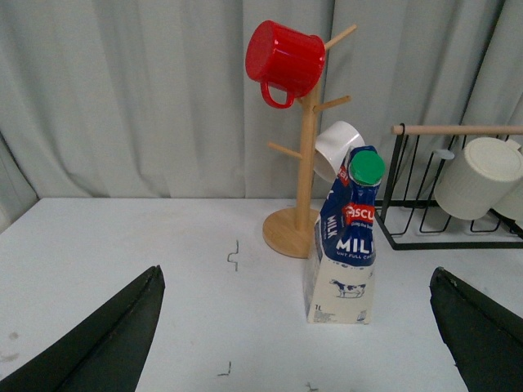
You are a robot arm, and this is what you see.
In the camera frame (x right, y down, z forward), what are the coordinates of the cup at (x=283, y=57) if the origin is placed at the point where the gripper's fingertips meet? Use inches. (0.6, -7.0, 9.8)
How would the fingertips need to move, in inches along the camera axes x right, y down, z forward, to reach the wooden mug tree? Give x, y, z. (1.4, 0.9, 17.1)
